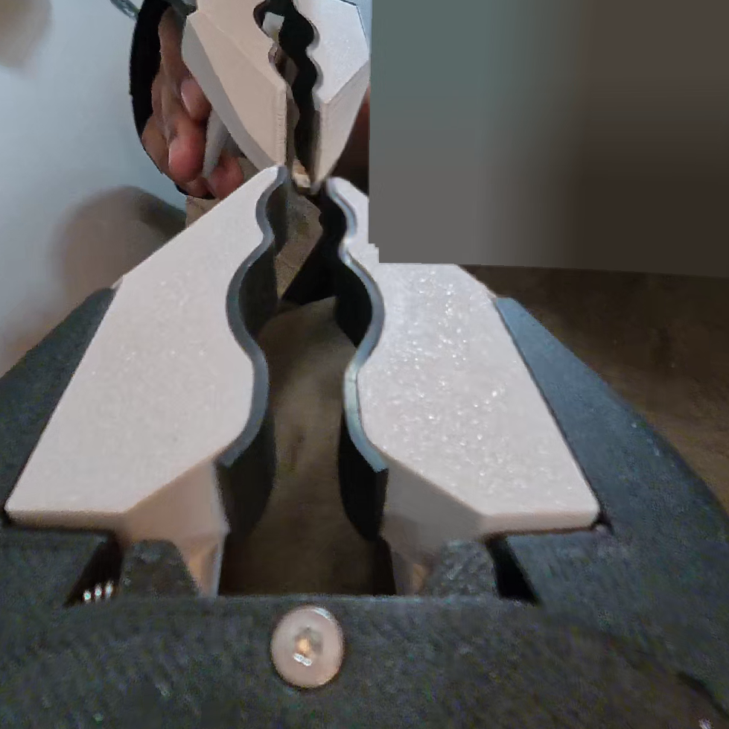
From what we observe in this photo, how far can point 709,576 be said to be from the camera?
0.07 meters

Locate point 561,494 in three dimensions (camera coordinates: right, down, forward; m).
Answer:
(0.021, 0.013, 0.073)

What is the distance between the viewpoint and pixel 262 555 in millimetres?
193

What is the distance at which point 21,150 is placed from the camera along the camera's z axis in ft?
0.71

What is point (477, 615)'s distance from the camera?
5.9 centimetres

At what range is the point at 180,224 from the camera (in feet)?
0.93

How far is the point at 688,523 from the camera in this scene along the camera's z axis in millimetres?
72

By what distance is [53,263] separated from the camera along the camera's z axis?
0.664 ft

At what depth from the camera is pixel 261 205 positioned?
0.11 meters

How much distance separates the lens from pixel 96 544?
0.07m

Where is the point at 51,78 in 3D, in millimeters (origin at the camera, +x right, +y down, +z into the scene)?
(-156, -142, 261)

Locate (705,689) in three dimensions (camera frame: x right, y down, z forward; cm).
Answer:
(2.8, 2.6, 6.1)
